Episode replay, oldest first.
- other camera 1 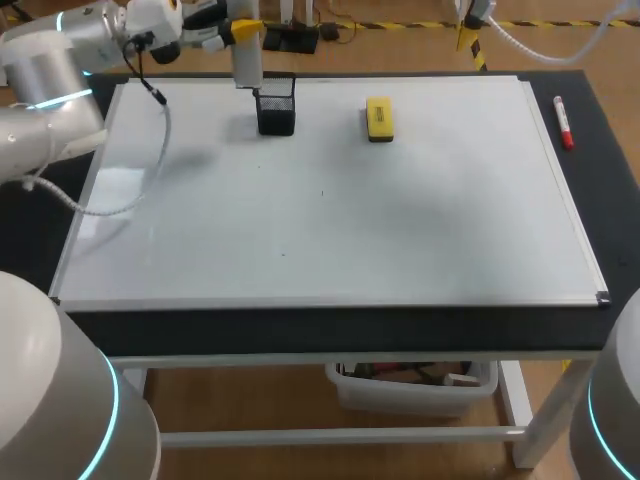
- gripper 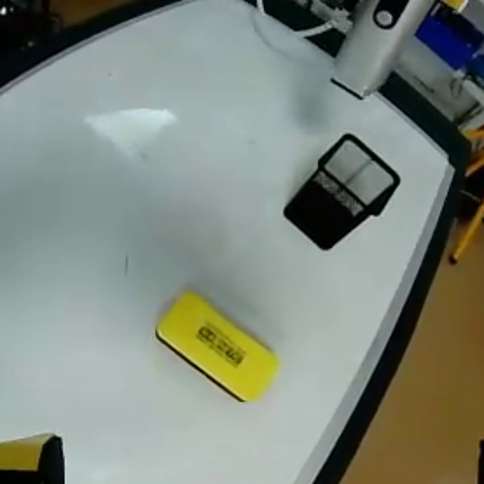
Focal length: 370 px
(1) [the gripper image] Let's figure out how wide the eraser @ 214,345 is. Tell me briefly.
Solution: roughly 51 mm
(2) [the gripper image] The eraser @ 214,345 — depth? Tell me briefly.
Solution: It's roughly 314 mm from the lens.
